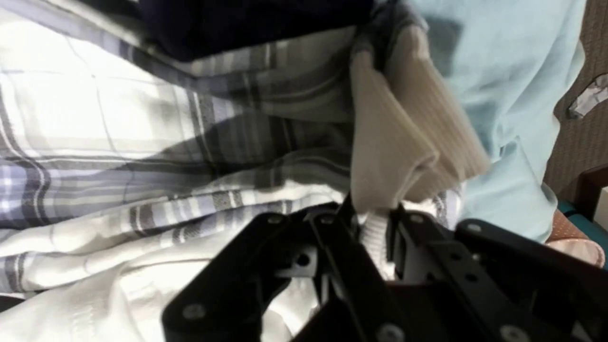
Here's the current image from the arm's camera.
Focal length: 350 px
The 3D distance between the surface at x=289, y=250 and the surface at x=337, y=188 comes to 3.2 inches.
The distance between the lens and the surface at x=17, y=67 is 7.0 inches.
Seen from the camera, the surface at x=337, y=188 lies at a depth of 7.4 inches.
Comparing how far the surface at x=270, y=138 and the surface at x=289, y=250 are from the camera, the farther is the surface at x=270, y=138.
Of the surface at x=185, y=320 and the surface at x=273, y=238, the camera is closer to the surface at x=185, y=320.
